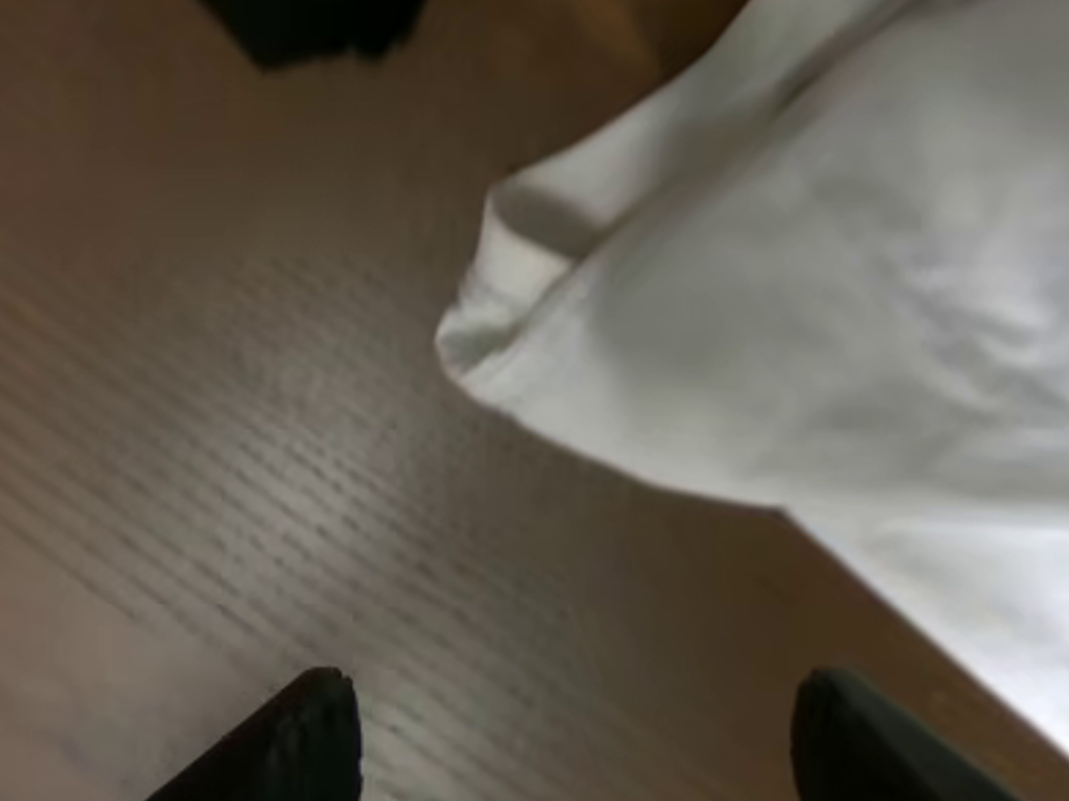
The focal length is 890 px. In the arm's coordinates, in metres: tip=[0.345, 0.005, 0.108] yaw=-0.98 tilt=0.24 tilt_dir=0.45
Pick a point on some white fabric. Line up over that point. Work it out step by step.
White fabric: pixel (974, 285)
Going straight down, the gripper lands at: (559, 436)
Error right in the picture ≈ 0.095 m
Error up in the picture ≈ 0.035 m
Picture right, in the arm's axes = (cos(yaw), sin(yaw)) = (cos(-0.98), sin(-0.98)) = (0.557, -0.830)
Picture up, in the arm's axes = (-sin(yaw), cos(yaw)) = (0.830, 0.557)
Move = error right · picture right + error up · picture up = 0.095 · (0.557, -0.830) + 0.035 · (0.830, 0.557) = (0.082, -0.059) m
Goal = tip + move = (0.345, 0.005) + (0.082, -0.059) = (0.427, -0.054) m
Length of the move = √(0.082² + (-0.059)²) = 0.101 m
Lined up already (within 0.02 m)? 0.101 ≥ 0.02, so no
